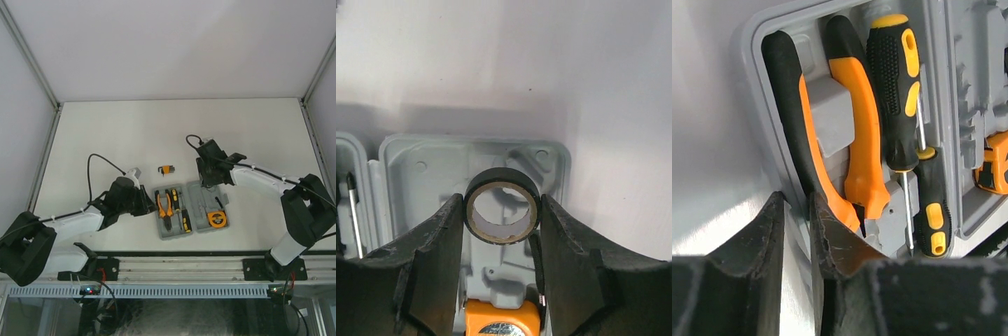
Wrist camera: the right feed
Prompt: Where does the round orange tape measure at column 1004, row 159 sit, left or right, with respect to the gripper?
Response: Right

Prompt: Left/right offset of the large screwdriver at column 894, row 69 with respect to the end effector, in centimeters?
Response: Right: 4.7 cm

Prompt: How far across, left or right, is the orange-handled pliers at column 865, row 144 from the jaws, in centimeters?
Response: Right: 3.5 cm

